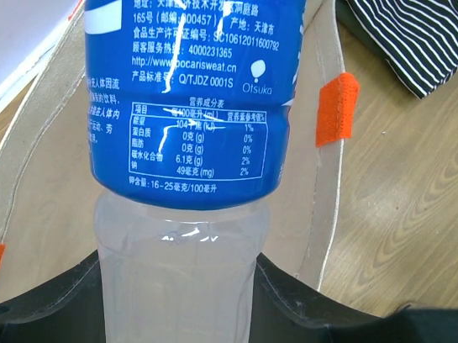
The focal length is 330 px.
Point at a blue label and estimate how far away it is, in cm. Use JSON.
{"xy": [191, 79], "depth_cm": 7.4}
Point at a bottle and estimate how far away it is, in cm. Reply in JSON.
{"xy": [178, 266], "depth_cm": 10.4}
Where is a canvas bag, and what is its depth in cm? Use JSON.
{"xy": [30, 233], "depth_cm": 23.1}
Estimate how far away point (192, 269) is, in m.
0.106
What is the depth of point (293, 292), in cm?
8.6
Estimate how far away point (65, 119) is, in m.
0.216
